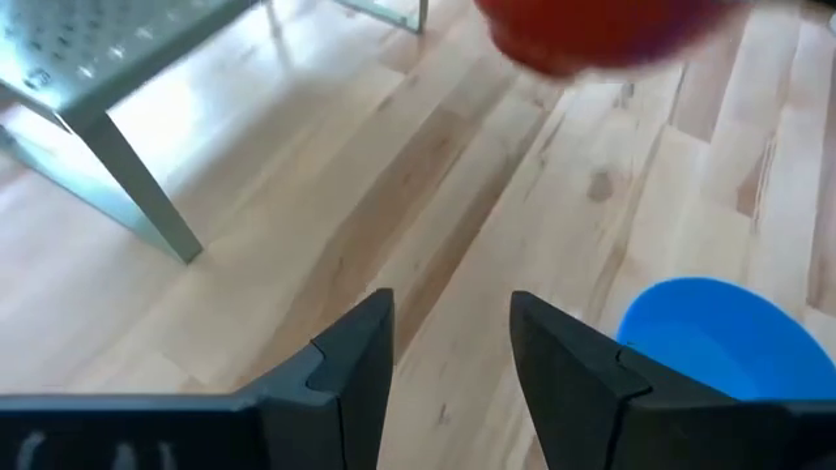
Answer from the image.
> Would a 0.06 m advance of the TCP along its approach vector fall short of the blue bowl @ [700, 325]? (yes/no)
Yes.
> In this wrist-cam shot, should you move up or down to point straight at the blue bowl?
down
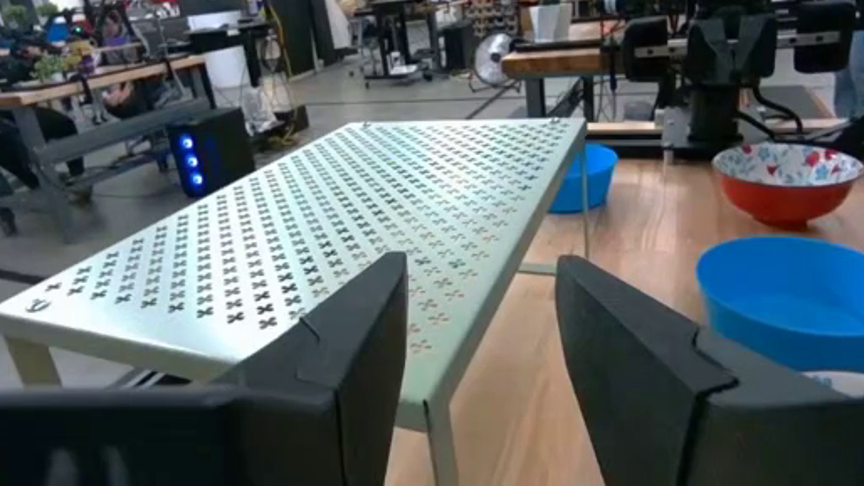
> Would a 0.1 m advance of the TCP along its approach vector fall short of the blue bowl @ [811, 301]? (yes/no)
Yes.
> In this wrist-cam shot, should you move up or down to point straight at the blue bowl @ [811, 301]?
down
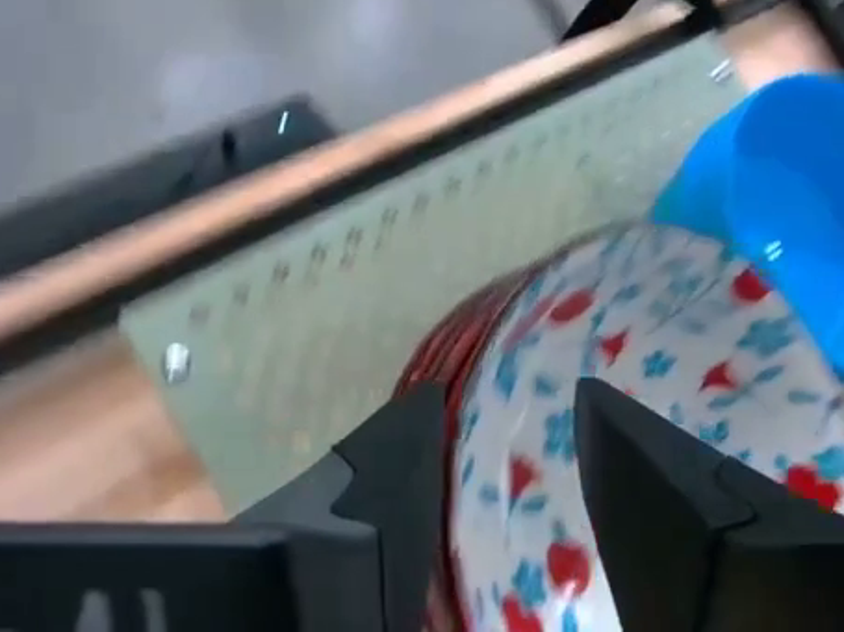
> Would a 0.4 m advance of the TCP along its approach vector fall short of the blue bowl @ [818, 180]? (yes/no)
No.
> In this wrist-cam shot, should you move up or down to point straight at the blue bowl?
up
